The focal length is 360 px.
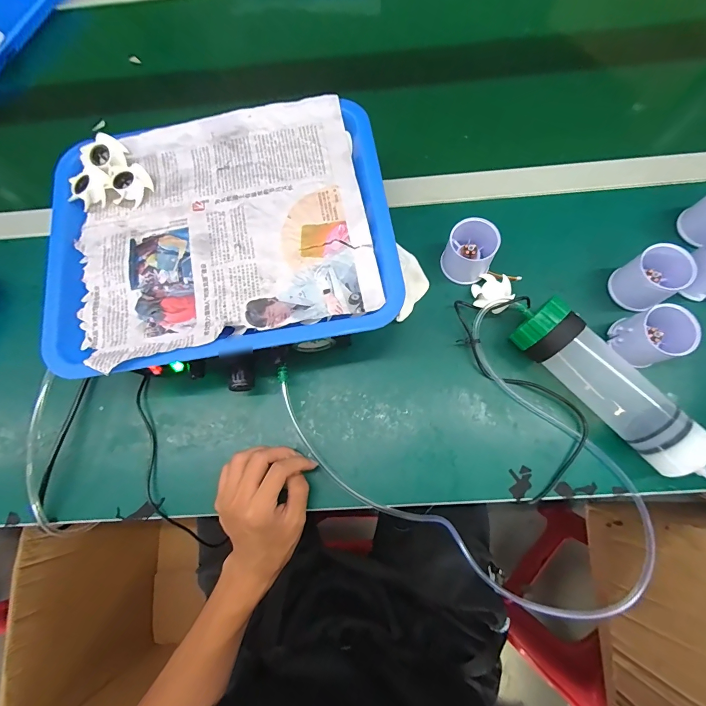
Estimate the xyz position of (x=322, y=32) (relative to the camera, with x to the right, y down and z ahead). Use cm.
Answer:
(-6.1, -63.4, 71.0)

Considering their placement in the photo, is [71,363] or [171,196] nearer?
[71,363]

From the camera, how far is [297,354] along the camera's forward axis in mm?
402

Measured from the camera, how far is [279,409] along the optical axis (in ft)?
1.303

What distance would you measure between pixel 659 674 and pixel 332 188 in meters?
0.619

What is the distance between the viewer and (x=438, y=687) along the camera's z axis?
36.2 cm

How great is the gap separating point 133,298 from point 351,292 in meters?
0.209

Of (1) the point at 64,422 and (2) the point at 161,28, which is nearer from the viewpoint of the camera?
(1) the point at 64,422

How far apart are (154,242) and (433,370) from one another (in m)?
0.317

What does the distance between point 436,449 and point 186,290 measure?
29.9 centimetres

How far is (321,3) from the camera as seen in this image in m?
0.648

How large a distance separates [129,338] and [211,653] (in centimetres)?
29.6

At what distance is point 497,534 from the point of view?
1.007 m

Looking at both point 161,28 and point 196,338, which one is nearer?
point 196,338

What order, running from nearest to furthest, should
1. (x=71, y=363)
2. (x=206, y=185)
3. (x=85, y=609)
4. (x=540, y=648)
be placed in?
(x=71, y=363) → (x=206, y=185) → (x=540, y=648) → (x=85, y=609)

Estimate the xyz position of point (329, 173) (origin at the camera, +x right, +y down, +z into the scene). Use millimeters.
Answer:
(-24, -185, 371)

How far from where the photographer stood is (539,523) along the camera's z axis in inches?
37.18

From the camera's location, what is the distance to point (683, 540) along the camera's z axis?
0.388 metres

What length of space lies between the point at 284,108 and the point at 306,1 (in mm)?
446

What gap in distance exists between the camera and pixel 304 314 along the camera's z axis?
33.1cm

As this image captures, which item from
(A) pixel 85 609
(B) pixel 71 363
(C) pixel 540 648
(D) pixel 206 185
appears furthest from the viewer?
(A) pixel 85 609

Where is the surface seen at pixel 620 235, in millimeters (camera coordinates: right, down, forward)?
(319, -140, 430)

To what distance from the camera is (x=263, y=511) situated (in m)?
0.317
